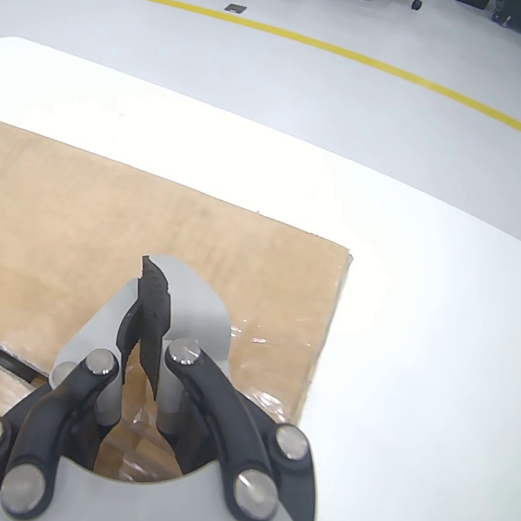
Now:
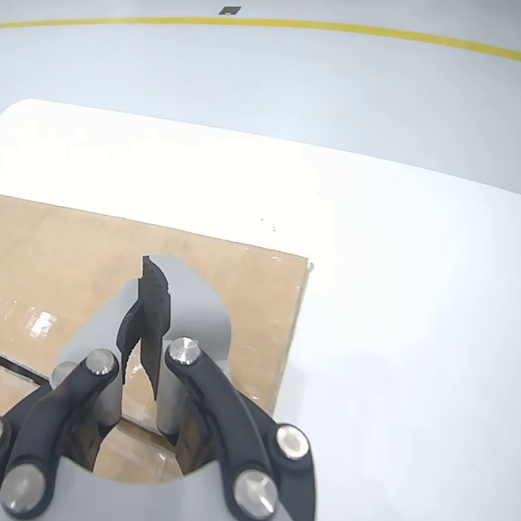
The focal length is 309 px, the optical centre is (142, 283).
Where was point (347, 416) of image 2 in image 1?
[323, 428]
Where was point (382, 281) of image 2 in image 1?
[369, 295]
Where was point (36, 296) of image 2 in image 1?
[3, 244]
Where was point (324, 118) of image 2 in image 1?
[309, 134]
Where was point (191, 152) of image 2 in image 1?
[190, 129]
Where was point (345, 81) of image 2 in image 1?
[333, 103]
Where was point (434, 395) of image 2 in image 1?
[407, 416]
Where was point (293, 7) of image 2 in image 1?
[297, 20]
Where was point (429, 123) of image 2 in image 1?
[402, 159]
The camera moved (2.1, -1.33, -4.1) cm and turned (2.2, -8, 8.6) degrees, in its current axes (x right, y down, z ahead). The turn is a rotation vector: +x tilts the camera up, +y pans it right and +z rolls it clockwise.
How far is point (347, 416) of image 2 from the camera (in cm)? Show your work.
In image 1: (323, 428)
Lens distortion: too large to triangulate
Depth ≈ 26.8 cm
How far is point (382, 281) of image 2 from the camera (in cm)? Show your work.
In image 1: (369, 295)
Lens distortion: too large to triangulate
Depth ≈ 31.2 cm
